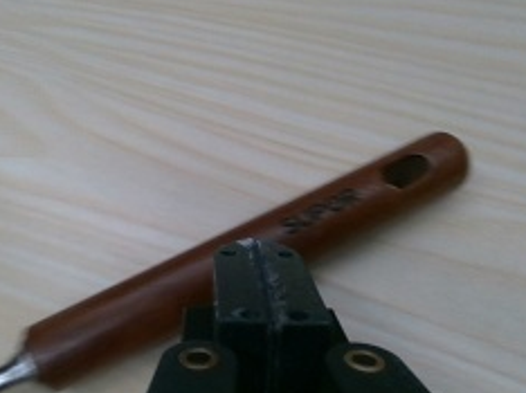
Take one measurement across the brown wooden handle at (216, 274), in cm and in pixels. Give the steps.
Real size: about 12.9 cm
Opposite edges: (36, 362), (467, 153)
Size in pixels = sqrt((467 - 36)^2 + (362 - 153)^2) = 479 px
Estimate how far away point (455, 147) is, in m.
0.138
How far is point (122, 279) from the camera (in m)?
0.137
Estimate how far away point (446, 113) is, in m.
0.157
